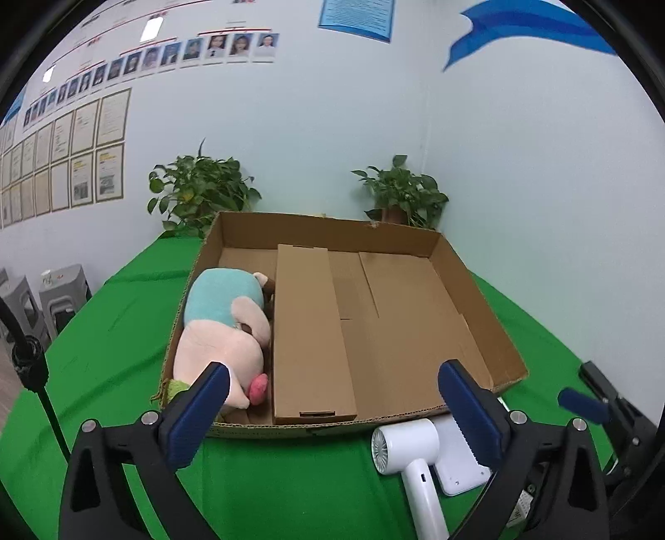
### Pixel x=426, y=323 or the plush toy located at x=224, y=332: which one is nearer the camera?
the plush toy located at x=224, y=332

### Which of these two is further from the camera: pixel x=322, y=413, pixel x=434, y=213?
pixel x=434, y=213

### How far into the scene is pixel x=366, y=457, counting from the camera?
around 9.6 in

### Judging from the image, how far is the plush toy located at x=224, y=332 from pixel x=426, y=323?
around 12.8 in

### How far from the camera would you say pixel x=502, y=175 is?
around 27.8 in

